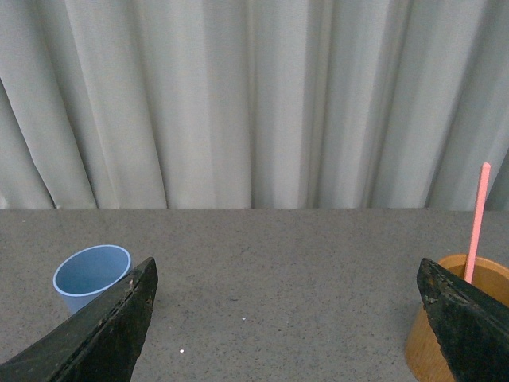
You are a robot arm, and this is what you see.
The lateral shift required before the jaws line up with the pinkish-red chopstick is 22 cm right.
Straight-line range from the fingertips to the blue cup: 34 cm.
